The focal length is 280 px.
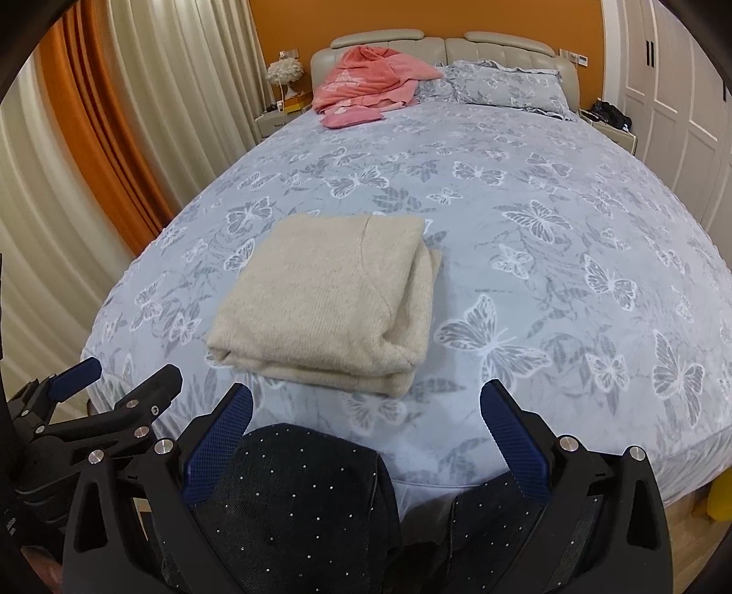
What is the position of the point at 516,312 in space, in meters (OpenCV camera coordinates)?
(0.186, 0.006, 0.322)

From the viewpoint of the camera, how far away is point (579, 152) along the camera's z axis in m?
0.661

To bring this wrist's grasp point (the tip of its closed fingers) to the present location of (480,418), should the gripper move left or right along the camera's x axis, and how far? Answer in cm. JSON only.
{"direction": "right", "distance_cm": 11.0}

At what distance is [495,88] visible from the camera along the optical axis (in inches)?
40.48

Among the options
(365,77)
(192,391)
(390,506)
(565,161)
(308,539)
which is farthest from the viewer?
(365,77)

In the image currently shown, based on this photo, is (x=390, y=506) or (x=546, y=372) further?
(x=546, y=372)

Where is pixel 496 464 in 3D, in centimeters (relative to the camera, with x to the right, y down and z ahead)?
(12.2, 14.9, 22.1)

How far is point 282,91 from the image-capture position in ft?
5.686

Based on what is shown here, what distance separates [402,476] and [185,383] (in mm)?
306

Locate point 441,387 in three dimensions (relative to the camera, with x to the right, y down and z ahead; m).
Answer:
(0.076, 0.082, 0.280)

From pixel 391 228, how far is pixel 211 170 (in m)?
1.619

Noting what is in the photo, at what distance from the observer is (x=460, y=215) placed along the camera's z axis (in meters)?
0.464

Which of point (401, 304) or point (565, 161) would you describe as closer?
point (401, 304)

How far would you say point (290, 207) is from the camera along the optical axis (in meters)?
0.566

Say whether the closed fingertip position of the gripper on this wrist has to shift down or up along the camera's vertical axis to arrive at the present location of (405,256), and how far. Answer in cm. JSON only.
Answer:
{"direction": "up", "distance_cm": 9.5}

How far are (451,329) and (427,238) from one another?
0.573 ft

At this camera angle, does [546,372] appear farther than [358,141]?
No

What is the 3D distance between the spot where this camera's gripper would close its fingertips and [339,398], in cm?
17.2

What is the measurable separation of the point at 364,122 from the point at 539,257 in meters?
0.939

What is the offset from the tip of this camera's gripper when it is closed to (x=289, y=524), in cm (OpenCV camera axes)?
(-5.9, 12.4, 3.0)

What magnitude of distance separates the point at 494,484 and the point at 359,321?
0.659ft

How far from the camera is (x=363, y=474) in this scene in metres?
0.209

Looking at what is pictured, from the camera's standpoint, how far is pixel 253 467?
0.190 meters

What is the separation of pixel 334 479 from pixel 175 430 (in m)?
0.255

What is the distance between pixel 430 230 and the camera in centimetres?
44.5

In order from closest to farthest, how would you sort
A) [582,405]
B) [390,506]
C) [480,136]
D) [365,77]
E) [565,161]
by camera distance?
1. [390,506]
2. [582,405]
3. [565,161]
4. [480,136]
5. [365,77]

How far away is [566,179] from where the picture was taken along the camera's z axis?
0.535 m
